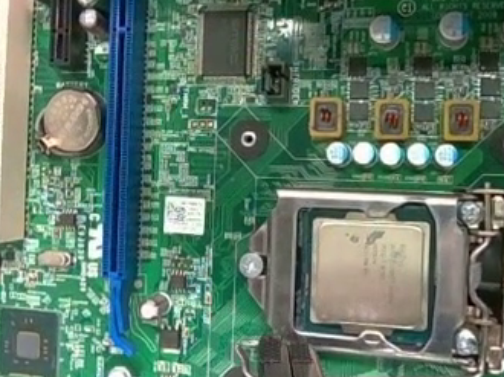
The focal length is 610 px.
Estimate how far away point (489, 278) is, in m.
0.166
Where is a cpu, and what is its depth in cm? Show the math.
Position in the image: (371, 272)
Endpoints: (312, 272), (428, 275)
Apparent span = sqrt((428 - 312)**2 + (275 - 272)**2) = 116 px
Physical span ~ 3.2 cm
Depth = focal length * physical span / apparent span = 610 * 3.2 / 116 = 16.8 cm
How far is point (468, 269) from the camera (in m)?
0.166
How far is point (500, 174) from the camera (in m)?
0.168
